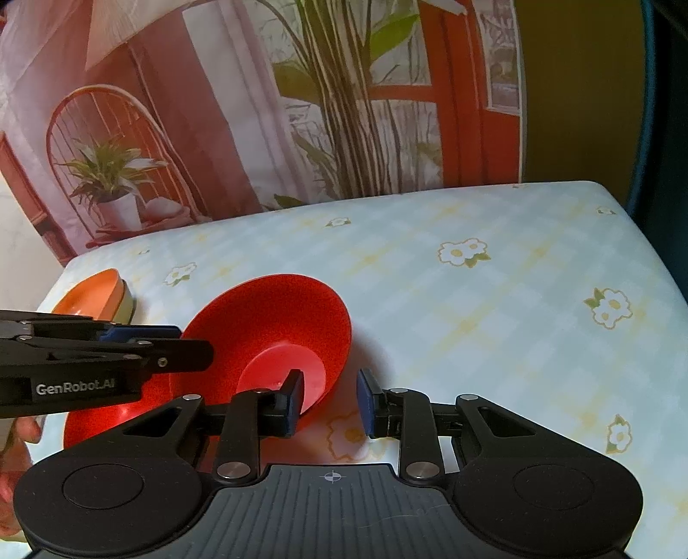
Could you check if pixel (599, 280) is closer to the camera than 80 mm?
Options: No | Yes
No
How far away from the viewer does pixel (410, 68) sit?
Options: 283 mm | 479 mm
283 mm
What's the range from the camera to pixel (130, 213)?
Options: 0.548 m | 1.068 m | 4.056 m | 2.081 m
0.548 m
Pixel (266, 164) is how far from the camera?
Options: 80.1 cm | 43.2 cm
43.2 cm
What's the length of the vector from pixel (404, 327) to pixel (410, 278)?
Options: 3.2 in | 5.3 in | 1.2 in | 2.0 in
2.0 in
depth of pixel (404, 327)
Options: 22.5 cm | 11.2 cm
22.5 cm
